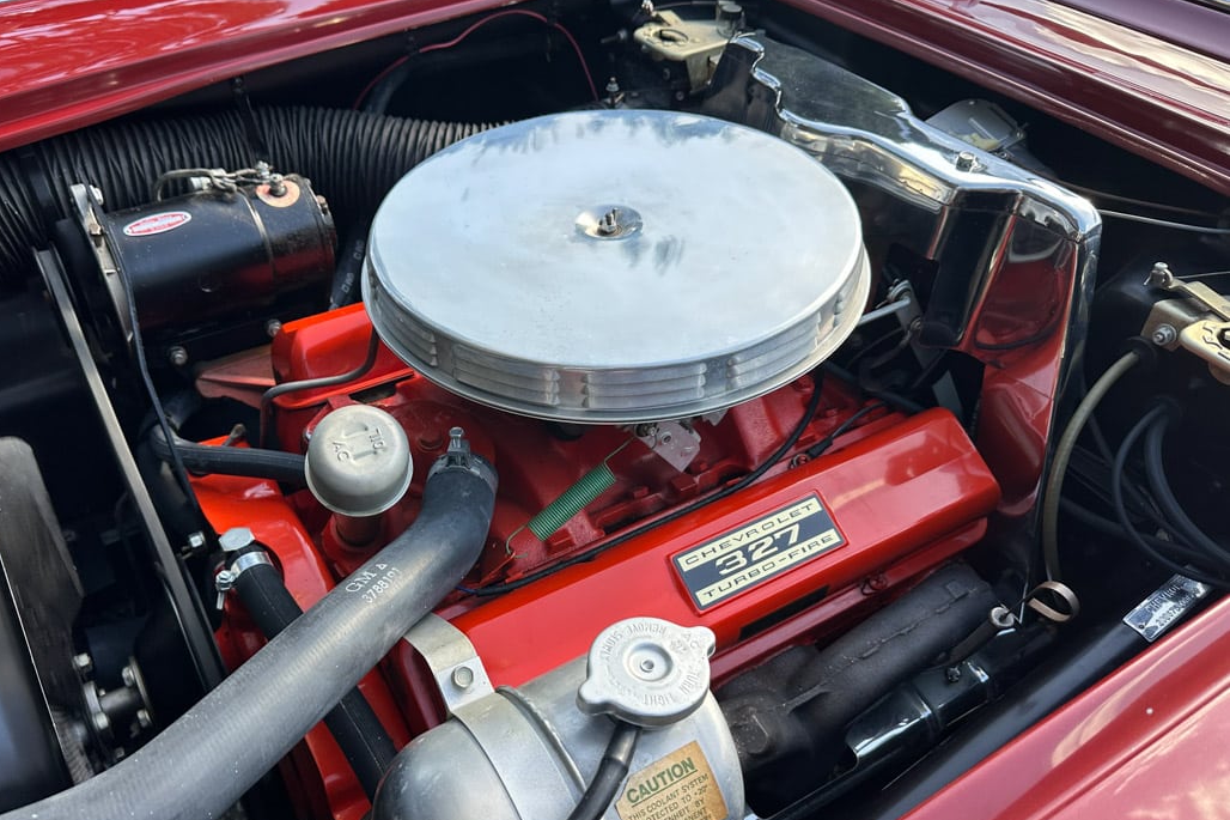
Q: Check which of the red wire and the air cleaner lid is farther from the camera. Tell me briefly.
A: The more distant is the red wire.
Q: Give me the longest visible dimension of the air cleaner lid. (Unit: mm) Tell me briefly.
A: Approximately 362 mm.
